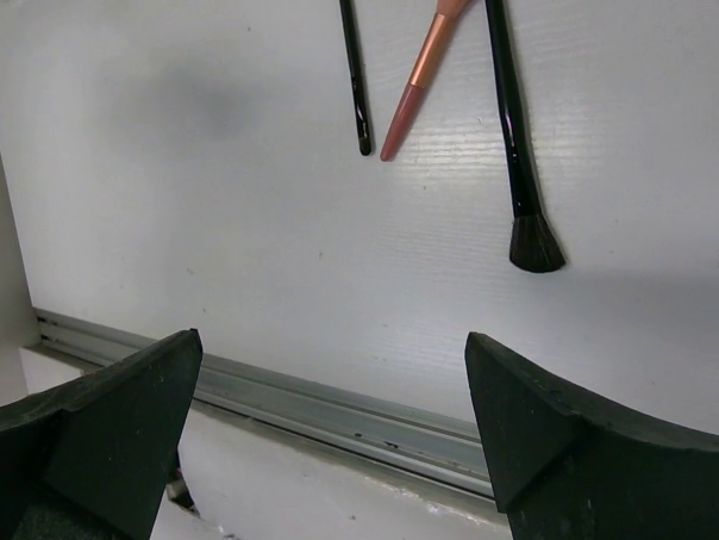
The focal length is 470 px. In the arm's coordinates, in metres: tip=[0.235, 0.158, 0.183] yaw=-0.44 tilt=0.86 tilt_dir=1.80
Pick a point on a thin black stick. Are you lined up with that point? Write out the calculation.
Thin black stick: at (355, 72)
Going straight down, the gripper lands at: (503, 264)
Gap right in the picture ≈ -0.102 m
Gap up in the picture ≈ 0.116 m
Picture right, in the arm's axes = (cos(yaw), sin(yaw)) = (cos(-0.44), sin(-0.44)) = (0.905, -0.426)
Picture up, in the arm's axes = (-sin(yaw), cos(yaw)) = (0.426, 0.905)
Move = gap right × picture right + gap up × picture up = -0.102 × (0.905, -0.426) + 0.116 × (0.426, 0.905) = (-0.043, 0.148) m
Target = tip + move = (0.235, 0.158) + (-0.043, 0.148) = (0.192, 0.306) m
Length of the move = √((-0.043)² + 0.148²) = 0.154 m
Lined up (within 0.02 m)? 0.154 ≥ 0.02, so no
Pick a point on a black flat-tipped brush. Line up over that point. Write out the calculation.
Black flat-tipped brush: at (513, 132)
Going straight down, the gripper lands at: (503, 264)
Gap right in the picture ≈ 0.003 m
Gap up in the picture ≈ 0.074 m
Picture right, in the arm's axes = (cos(yaw), sin(yaw)) = (cos(-0.44), sin(-0.44)) = (0.905, -0.426)
Picture up, in the arm's axes = (-sin(yaw), cos(yaw)) = (0.426, 0.905)
Move = gap right × picture right + gap up × picture up = 0.003 × (0.905, -0.426) + 0.074 × (0.426, 0.905) = (0.034, 0.066) m
Target = tip + move = (0.235, 0.158) + (0.034, 0.066) = (0.269, 0.224) m
Length of the move = √(0.034² + 0.066²) = 0.074 m
Lined up before the move (within 0.02 m)? 0.074 ≥ 0.02, so no
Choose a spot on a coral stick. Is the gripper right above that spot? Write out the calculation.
Coral stick: at (416, 85)
Going straight down, the gripper lands at: (503, 264)
Gap right in the picture ≈ -0.058 m
Gap up in the picture ≈ 0.104 m
Picture right, in the arm's axes = (cos(yaw), sin(yaw)) = (cos(-0.44), sin(-0.44)) = (0.905, -0.426)
Picture up, in the arm's axes = (-sin(yaw), cos(yaw)) = (0.426, 0.905)
Move = gap right × picture right + gap up × picture up = -0.058 × (0.905, -0.426) + 0.104 × (0.426, 0.905) = (-0.008, 0.119) m
Target = tip + move = (0.235, 0.158) + (-0.008, 0.119) = (0.227, 0.277) m
Length of the move = √((-0.008)² + 0.119²) = 0.119 m
Lined up (within 0.02 m)? 0.119 ≥ 0.02, so no
